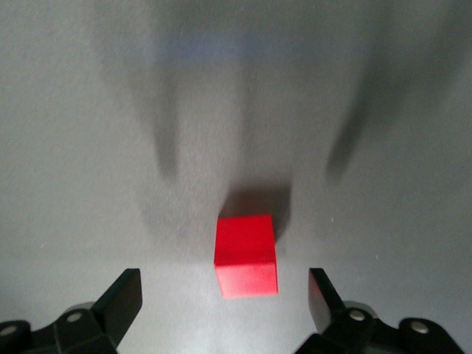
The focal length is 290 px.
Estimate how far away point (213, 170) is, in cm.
16.2
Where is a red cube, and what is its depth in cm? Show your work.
Position in the image: (247, 254)
Opposite edges: (242, 216), (247, 297)
Size in pixels = √((247 - 242)² + (297 - 216)²) = 81 px
Physical size ≈ 4.9 cm
Depth = focal length · physical size / size in pixels = 290 · 4.9 / 81 = 17.5 cm
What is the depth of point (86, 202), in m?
0.177
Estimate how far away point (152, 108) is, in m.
0.139
